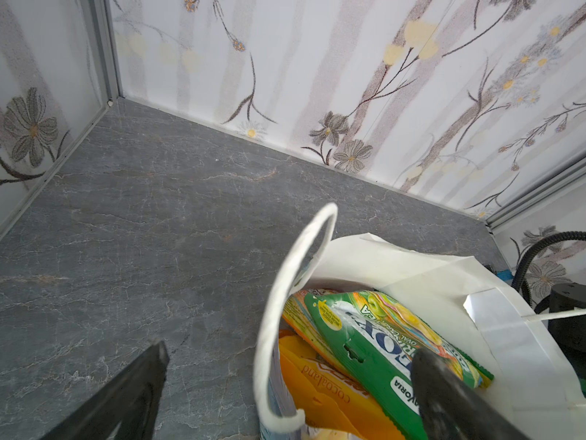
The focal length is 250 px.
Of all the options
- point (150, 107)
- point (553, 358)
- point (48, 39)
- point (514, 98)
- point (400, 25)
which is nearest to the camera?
point (553, 358)

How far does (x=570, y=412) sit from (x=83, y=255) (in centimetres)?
53.2

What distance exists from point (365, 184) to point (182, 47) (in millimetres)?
530

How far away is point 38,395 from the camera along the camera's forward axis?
0.255 metres

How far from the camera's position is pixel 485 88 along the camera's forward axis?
56.9 cm

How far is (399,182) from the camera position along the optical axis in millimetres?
766

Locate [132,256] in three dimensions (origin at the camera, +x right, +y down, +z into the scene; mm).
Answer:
(-241, 51, 362)

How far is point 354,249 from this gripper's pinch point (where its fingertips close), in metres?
0.117

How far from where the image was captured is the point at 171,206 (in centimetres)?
42.8

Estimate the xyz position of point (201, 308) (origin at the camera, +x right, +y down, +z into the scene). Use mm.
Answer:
(-134, 122, 361)

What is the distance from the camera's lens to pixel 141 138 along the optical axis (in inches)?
19.09

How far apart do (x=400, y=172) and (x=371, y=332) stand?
24.83 inches

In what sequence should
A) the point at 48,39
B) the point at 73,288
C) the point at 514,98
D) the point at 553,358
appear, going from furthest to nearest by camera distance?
the point at 514,98
the point at 48,39
the point at 73,288
the point at 553,358

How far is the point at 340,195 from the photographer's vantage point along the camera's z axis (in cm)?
62.7

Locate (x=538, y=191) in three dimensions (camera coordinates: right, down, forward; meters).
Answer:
(0.759, -0.083, 0.769)

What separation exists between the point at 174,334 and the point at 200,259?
109 mm

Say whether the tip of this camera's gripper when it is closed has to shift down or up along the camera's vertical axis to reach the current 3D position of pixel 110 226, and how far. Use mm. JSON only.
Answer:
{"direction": "up", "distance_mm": 41}

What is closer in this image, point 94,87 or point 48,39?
point 48,39

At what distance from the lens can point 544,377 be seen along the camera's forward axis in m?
0.209

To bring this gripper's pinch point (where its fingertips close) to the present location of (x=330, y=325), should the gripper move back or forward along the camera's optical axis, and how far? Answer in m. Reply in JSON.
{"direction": "forward", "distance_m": 0.123}

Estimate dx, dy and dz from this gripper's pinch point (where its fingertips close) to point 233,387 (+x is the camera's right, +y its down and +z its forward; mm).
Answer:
(-76, 157, 230)

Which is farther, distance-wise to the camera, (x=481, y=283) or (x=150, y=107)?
(x=150, y=107)

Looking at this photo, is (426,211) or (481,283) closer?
(481,283)

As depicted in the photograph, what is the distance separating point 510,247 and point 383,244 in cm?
91.8

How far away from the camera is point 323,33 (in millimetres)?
480

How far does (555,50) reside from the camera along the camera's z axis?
51.3 cm

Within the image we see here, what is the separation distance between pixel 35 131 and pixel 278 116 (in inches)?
17.68
